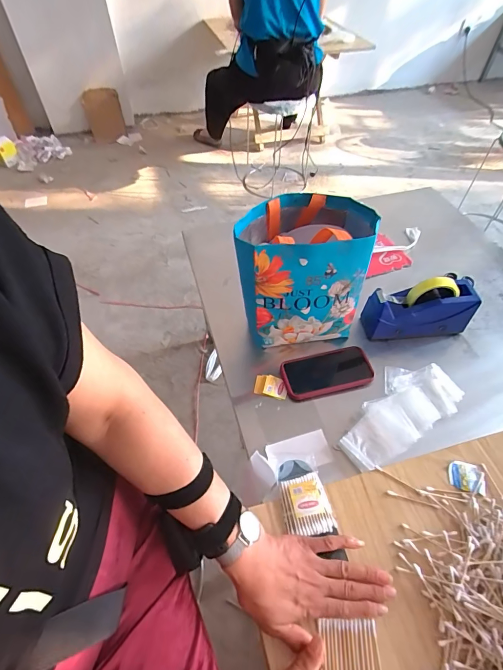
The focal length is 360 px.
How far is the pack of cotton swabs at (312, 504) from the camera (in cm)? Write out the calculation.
Edges: (297, 477), (315, 536)
Actual span: about 8.4 cm
Apparent span = sqrt((315 - 297)^2 + (536 - 477)^2) = 62 px
Depth = focal length * actual span / apparent span = 360 * 8.4 / 62 = 48.8 cm
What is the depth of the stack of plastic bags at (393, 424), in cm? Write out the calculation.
Edges: (343, 451), (445, 373)
Actual span: about 23.0 cm
Apparent span = sqrt((445 - 343)^2 + (451 - 373)^2) = 128 px
Depth = focal length * actual span / apparent span = 360 * 23.0 / 128 = 64.7 cm
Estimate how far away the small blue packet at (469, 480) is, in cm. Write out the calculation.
Edges: (448, 478), (485, 478)
Actual span: about 5.4 cm
Apparent span = 485 - 448 = 37 px
Depth = focal length * actual span / apparent span = 360 * 5.4 / 37 = 52.5 cm
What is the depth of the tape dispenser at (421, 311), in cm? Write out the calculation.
Edges: (360, 324), (480, 298)
Actual span: about 24.3 cm
Apparent span = sqrt((480 - 360)^2 + (324 - 298)^2) = 123 px
Depth = focal length * actual span / apparent span = 360 * 24.3 / 123 = 71.1 cm
